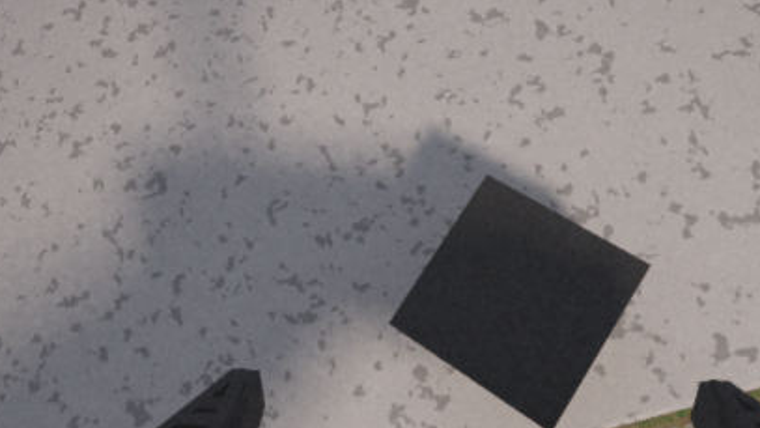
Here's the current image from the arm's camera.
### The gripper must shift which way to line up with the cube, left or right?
Right.

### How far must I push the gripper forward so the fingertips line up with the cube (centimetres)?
Estimated 6.1 cm.

